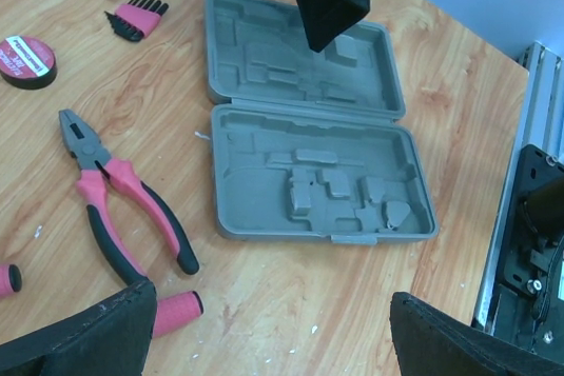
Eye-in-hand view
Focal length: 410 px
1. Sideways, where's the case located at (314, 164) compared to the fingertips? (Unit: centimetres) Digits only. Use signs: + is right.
3
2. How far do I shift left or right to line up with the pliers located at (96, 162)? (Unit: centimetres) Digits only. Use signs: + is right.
-13
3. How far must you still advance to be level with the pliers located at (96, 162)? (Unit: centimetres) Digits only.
16
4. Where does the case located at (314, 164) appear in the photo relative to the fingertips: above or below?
above
